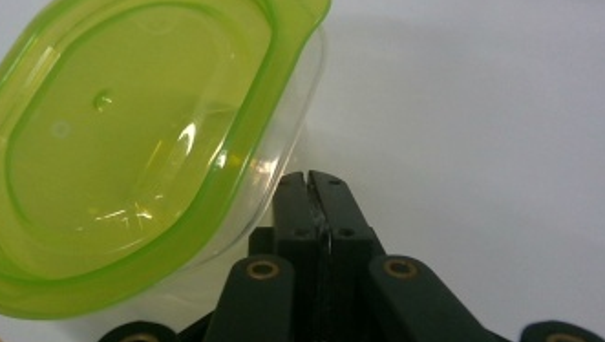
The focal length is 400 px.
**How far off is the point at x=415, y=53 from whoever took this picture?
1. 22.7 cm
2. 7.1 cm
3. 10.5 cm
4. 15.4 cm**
4.

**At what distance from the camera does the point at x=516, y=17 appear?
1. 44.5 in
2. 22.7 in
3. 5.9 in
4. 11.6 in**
3.

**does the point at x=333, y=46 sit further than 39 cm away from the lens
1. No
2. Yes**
1.

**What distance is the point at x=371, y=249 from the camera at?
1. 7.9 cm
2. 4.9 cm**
1.

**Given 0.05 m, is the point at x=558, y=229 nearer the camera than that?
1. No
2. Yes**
1.

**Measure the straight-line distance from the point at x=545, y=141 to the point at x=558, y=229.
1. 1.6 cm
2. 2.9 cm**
2.

